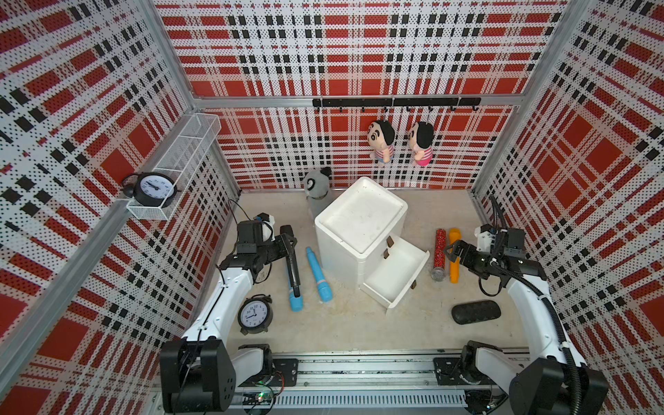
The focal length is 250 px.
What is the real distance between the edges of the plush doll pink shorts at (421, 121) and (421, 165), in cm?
16.6
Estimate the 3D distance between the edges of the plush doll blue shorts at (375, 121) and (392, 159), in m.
0.16
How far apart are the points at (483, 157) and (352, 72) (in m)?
0.70
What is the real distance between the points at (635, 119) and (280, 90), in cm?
98.2
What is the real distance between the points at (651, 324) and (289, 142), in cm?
118.8
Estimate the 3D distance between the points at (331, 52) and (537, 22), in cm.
62.4
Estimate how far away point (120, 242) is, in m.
0.64
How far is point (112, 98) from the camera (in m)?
0.62
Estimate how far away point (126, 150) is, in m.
0.66
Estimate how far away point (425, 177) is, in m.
1.25
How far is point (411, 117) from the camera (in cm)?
99.7
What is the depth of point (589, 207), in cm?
69.8
